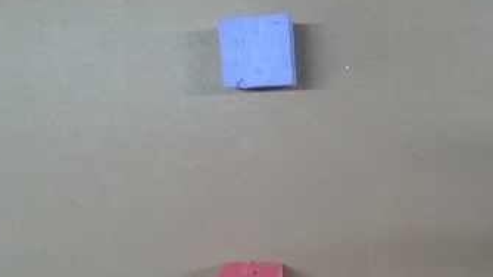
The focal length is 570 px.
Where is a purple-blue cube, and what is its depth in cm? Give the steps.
Location: (258, 53)
Edges: (220, 54), (294, 49)
Apparent span = √((294 - 220)² + (54 - 49)²) = 74 px
True span ≈ 6.3 cm
Depth = focal length × true span / apparent span = 570 × 6.3 / 74 = 48.5 cm
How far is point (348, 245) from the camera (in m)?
0.586
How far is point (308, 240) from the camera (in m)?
0.586
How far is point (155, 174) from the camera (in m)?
0.578
